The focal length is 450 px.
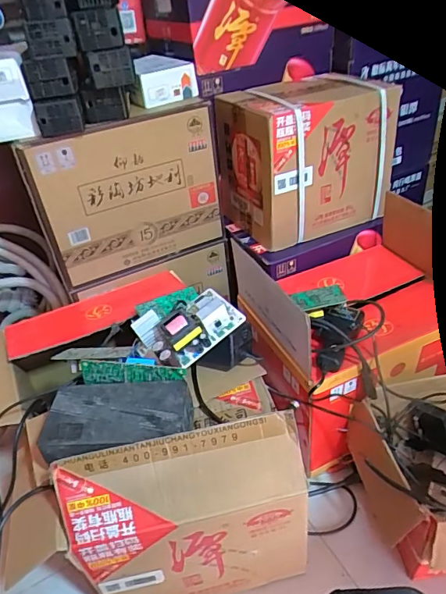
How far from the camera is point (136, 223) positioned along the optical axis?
0.961 metres

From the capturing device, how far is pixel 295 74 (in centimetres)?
101.7

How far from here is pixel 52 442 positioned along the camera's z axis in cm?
57.4

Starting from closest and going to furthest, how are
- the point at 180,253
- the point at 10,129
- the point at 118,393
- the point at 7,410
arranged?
the point at 118,393 → the point at 7,410 → the point at 10,129 → the point at 180,253

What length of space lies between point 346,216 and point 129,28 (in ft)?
2.209

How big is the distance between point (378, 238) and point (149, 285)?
0.541m

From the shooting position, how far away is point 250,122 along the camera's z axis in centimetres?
86.3

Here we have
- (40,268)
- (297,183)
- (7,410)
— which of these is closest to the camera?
(7,410)

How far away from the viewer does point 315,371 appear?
2.467 feet

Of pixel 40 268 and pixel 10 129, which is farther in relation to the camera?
pixel 40 268

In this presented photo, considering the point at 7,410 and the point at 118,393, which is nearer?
the point at 118,393

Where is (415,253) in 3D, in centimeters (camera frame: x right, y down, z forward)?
(40.3, -9.1, 93.0)

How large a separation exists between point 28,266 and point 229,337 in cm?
74.6

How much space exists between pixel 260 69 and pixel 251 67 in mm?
19

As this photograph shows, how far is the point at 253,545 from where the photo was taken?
2.106 ft

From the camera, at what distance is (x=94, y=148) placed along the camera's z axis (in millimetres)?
837

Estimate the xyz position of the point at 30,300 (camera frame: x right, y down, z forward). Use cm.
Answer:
(-57.0, 1.2, 132.2)

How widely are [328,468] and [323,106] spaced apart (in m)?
0.704

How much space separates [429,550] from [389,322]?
0.370 meters

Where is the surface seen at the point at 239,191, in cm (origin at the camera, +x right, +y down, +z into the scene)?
(3.7, -24.1, 101.7)

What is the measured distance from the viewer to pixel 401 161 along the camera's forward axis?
4.021 feet

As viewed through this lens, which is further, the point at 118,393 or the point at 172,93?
the point at 172,93

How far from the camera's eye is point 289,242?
978 mm
